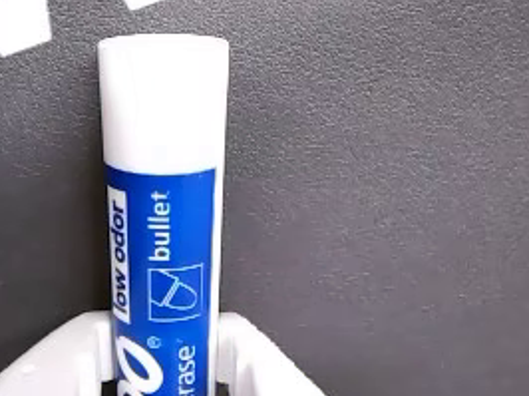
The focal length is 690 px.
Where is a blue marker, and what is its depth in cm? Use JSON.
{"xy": [164, 84], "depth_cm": 9.4}
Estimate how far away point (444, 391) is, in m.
0.128
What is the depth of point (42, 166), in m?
0.116
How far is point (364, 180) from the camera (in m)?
0.115
